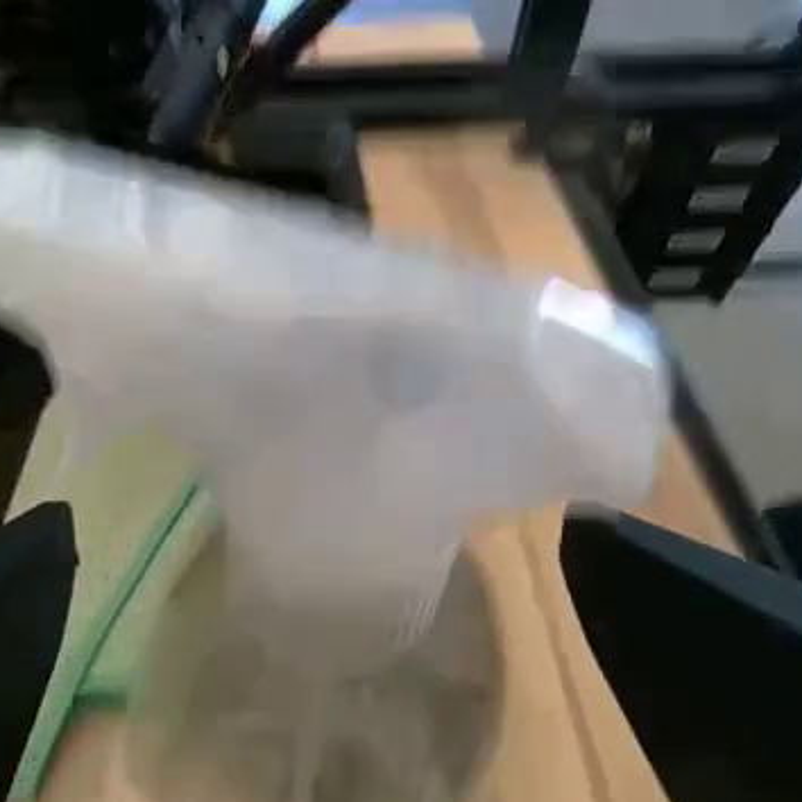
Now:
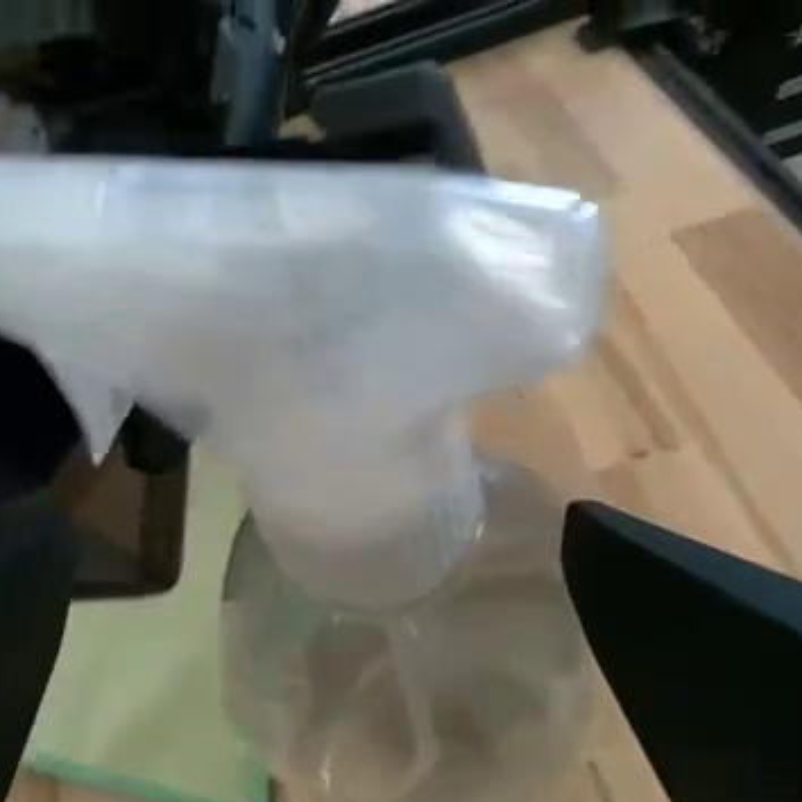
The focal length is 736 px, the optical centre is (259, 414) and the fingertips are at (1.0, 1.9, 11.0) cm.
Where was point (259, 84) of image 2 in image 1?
[194, 95]
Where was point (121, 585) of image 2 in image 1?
out of view
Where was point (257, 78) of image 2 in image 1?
[194, 88]
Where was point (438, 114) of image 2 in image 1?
[345, 167]
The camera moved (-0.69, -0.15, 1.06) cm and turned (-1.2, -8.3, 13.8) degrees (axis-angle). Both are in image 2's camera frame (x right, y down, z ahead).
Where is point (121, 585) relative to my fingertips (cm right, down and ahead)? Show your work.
In image 1: out of view, so can't triangulate
Estimated depth ≈ 20.7 cm
Right of the camera = (x - centre x) × depth / focal length = (121 - 259) × 20.7 / 736 = -3.9 cm
Down from the camera = (y - centre y) × depth / focal length = (585 - 414) × 20.7 / 736 = 4.8 cm
From the fingertips = (right, down, depth) - fingertips = (-3.9, 4.8, 20.7) - (1.0, 1.9, 11.0) = (-4.9, 2.9, 9.7) cm
Between the fingers? no
